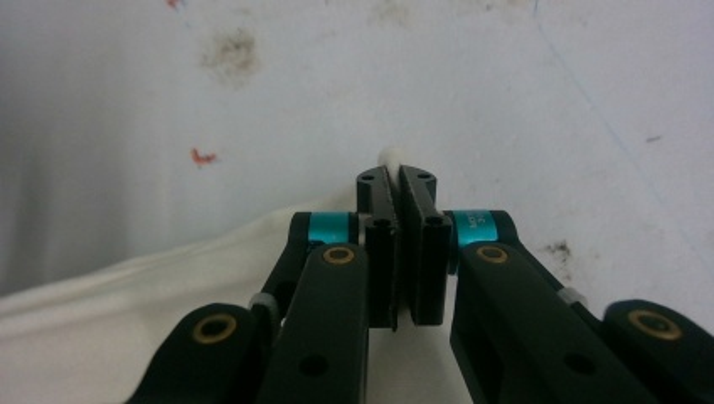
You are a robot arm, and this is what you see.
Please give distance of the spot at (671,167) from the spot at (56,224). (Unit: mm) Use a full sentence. The actual distance between the spot at (671,167) and the spot at (56,224) is close to 228 millimeters.
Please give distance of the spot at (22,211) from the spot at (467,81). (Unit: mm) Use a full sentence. The actual distance between the spot at (22,211) and the spot at (467,81) is close to 186 millimeters.
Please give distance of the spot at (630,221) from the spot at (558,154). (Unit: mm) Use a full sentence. The actual distance between the spot at (630,221) and the spot at (558,154) is close to 32 millimeters.
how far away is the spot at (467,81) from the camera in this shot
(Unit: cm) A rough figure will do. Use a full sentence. The estimated depth of the spot at (467,81) from the camera is 15 centimeters.
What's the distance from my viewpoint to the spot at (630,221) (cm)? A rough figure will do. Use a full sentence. Seen from the camera, the spot at (630,221) lies at a depth of 12 centimeters.
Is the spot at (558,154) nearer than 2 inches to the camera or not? no
